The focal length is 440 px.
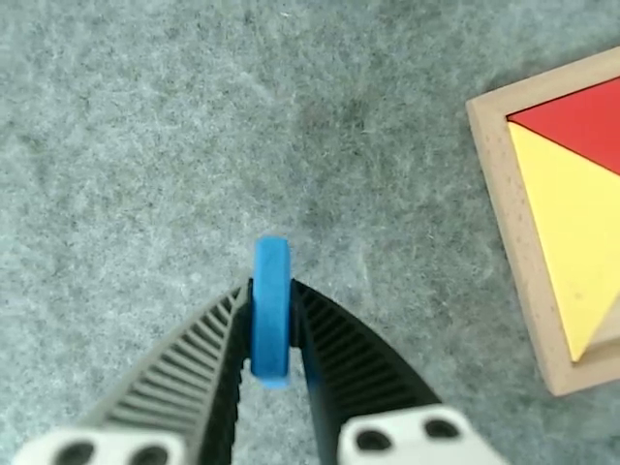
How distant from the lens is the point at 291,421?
17.6 centimetres

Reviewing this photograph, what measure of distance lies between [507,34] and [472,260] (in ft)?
0.26

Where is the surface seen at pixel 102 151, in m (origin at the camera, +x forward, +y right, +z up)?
(0.158, -0.070, 0.027)

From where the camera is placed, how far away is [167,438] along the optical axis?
0.07 m

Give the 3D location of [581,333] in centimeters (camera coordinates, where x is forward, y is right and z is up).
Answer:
(16.1, 10.2, -3.8)

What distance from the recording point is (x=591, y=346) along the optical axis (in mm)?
163

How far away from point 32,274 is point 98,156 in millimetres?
51

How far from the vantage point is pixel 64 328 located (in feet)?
0.55

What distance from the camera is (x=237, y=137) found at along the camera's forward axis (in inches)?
6.17

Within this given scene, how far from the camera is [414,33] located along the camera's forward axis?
151 millimetres

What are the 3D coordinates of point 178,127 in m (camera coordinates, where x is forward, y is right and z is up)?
(0.157, -0.043, 0.036)

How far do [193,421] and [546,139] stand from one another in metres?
0.14

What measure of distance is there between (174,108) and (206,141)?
0.02 metres

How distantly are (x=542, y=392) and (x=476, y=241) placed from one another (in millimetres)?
67

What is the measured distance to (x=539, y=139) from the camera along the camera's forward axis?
0.15m

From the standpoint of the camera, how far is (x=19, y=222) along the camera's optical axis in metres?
0.16

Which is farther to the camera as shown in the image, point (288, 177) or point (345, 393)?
point (288, 177)

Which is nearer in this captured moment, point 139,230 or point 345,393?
point 345,393

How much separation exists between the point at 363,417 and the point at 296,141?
0.329ft

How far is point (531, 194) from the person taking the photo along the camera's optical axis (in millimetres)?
153
